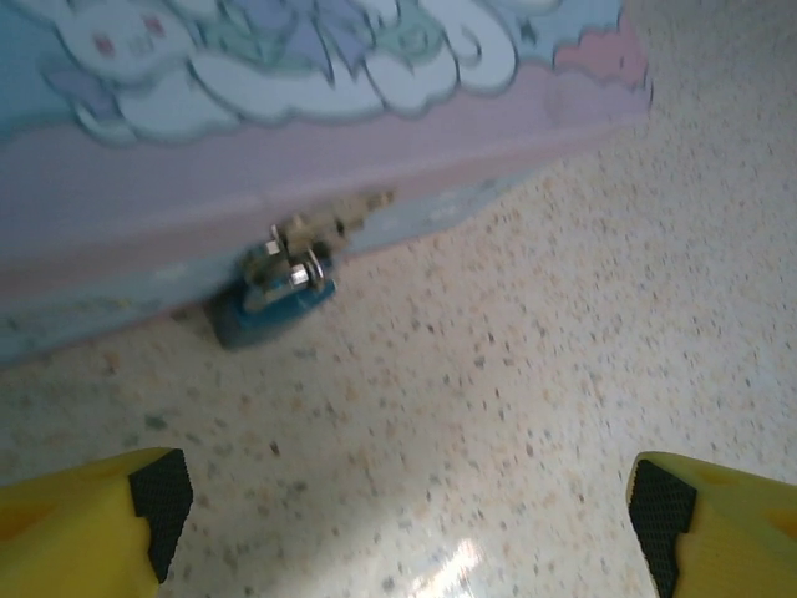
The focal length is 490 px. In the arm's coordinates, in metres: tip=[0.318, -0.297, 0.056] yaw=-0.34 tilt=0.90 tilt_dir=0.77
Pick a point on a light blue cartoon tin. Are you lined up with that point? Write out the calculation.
Light blue cartoon tin: at (313, 76)
Where the gripper would land, going straight down: (325, 468)
Error right in the image ≈ -0.033 m
Error up in the image ≈ 0.054 m
Image right, in the arm's axes = (cos(yaw), sin(yaw)) = (cos(-0.34), sin(-0.34)) = (0.943, -0.333)
Image up, in the arm's axes = (-sin(yaw), cos(yaw)) = (0.333, 0.943)
Move = error right × image right + error up × image up = -0.033 × (0.943, -0.333) + 0.054 × (0.333, 0.943) = (-0.013, 0.062) m
New position = tip + move = (0.318, -0.297) + (-0.013, 0.062) = (0.305, -0.235) m
Length of the move = √((-0.013)² + 0.062²) = 0.063 m
Lined up (within 0.02 m)? 0.063 ≥ 0.02, so no
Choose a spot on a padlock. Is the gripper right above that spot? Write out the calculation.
Padlock: at (283, 282)
Where the gripper would land, going straight down: (325, 468)
Error right in the image ≈ -0.026 m
Error up in the image ≈ 0.035 m
Image right, in the arm's axes = (cos(yaw), sin(yaw)) = (cos(-0.34), sin(-0.34)) = (0.943, -0.333)
Image up, in the arm's axes = (-sin(yaw), cos(yaw)) = (0.333, 0.943)
Move = error right × image right + error up × image up = -0.026 × (0.943, -0.333) + 0.035 × (0.333, 0.943) = (-0.013, 0.042) m
New position = tip + move = (0.318, -0.297) + (-0.013, 0.042) = (0.305, -0.255) m
Length of the move = √((-0.013)² + 0.042²) = 0.044 m
Lined up (within 0.02 m)? 0.044 ≥ 0.02, so no
